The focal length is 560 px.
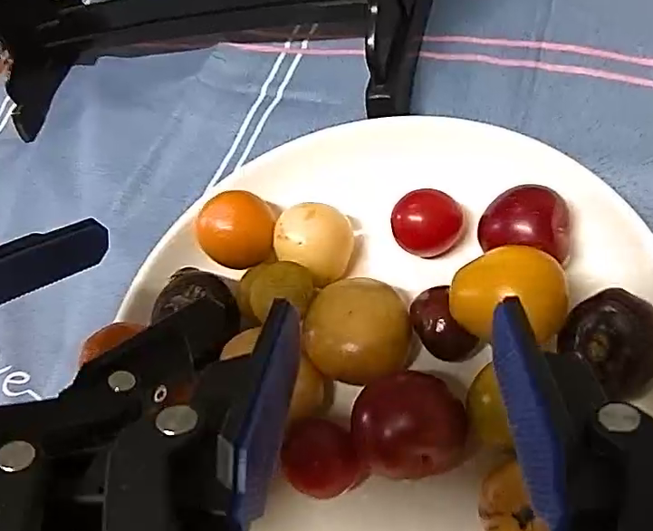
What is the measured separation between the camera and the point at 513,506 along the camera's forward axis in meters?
0.169

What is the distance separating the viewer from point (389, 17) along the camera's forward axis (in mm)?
283

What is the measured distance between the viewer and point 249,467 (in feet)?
0.265

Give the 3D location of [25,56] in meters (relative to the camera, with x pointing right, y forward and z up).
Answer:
(-0.277, 0.423, 0.172)

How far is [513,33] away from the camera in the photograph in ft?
0.937

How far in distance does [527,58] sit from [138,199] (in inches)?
9.82

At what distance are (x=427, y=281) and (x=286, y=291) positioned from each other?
6.4 centimetres

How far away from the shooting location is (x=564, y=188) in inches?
8.49

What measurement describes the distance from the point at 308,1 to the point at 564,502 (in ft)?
1.055

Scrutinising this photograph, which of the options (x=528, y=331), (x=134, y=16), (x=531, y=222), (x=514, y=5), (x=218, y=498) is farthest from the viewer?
(x=134, y=16)

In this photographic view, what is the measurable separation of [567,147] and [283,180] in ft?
0.461

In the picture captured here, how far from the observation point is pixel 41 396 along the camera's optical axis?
30.4 centimetres

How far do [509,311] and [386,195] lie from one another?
0.513 feet

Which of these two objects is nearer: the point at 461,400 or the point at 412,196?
the point at 461,400

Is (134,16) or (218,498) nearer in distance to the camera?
(218,498)

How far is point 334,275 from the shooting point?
24.8 centimetres

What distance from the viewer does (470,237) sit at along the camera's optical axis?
242 millimetres

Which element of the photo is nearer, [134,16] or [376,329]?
[376,329]

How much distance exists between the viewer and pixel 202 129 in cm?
35.2

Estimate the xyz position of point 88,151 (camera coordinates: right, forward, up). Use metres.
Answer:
(-0.180, 0.385, 0.078)

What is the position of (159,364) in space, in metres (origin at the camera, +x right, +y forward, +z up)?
(-0.045, 0.145, -0.028)

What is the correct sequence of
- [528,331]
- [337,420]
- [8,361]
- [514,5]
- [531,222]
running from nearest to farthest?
1. [528,331]
2. [531,222]
3. [337,420]
4. [514,5]
5. [8,361]

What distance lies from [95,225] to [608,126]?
231 millimetres
